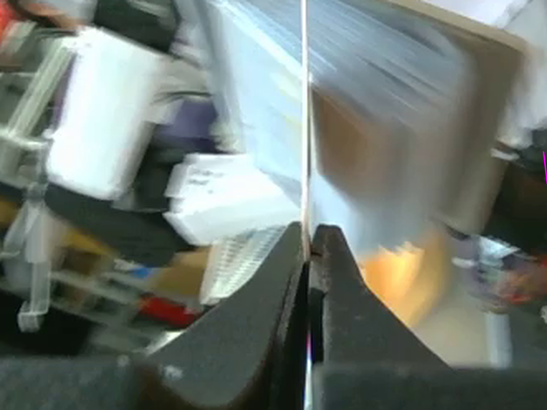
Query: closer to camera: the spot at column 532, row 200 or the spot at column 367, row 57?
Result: the spot at column 367, row 57
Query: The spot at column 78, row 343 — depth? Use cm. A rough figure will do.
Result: about 470 cm
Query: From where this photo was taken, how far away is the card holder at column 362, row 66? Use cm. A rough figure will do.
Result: about 17 cm
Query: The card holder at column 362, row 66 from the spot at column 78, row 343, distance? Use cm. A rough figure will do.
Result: about 477 cm
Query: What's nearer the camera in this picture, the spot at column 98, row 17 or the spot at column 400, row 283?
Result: the spot at column 98, row 17
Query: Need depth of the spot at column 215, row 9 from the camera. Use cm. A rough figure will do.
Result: about 18 cm
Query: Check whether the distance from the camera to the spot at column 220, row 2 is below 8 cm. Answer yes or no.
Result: no
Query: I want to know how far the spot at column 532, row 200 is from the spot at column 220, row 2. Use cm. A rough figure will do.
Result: about 40 cm
